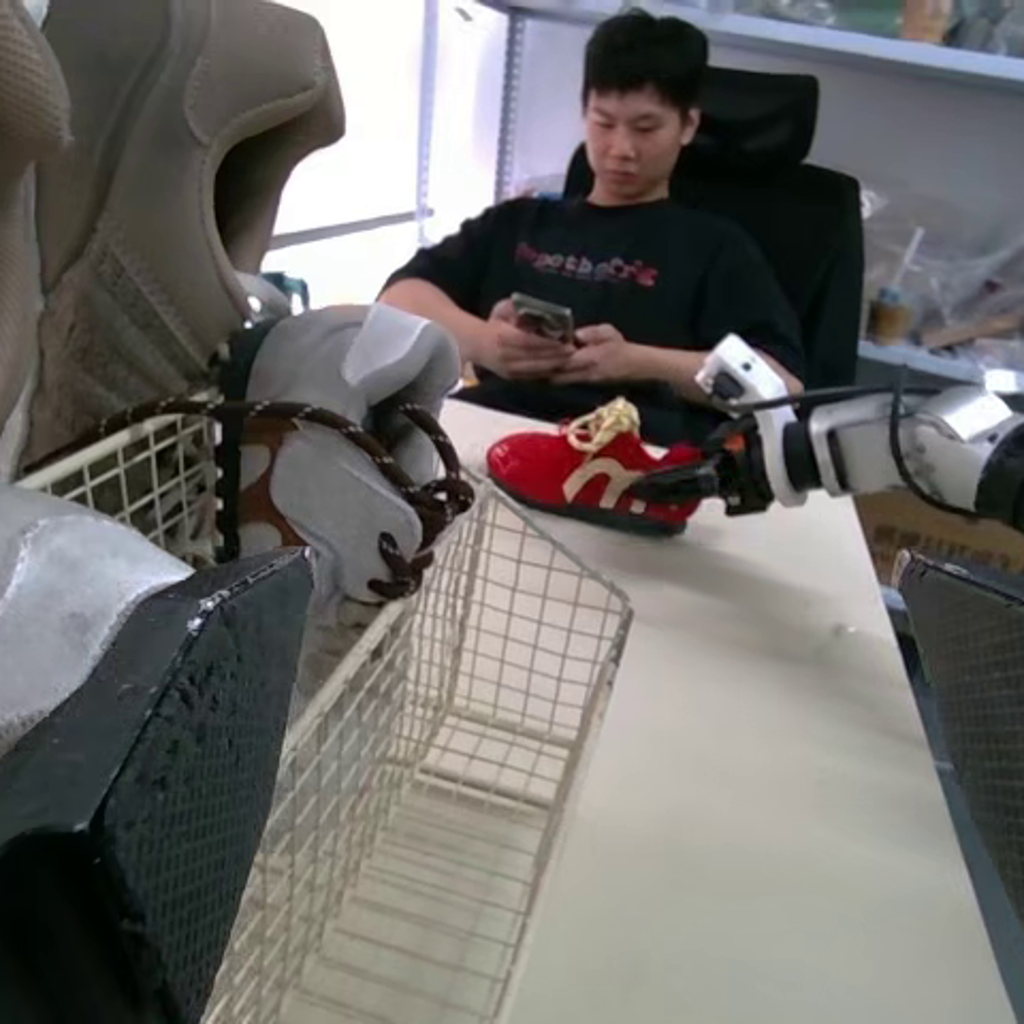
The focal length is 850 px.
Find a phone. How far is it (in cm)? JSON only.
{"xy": [542, 318], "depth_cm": 105.3}
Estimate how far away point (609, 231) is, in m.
1.28
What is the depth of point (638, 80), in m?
1.17
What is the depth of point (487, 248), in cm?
133.4
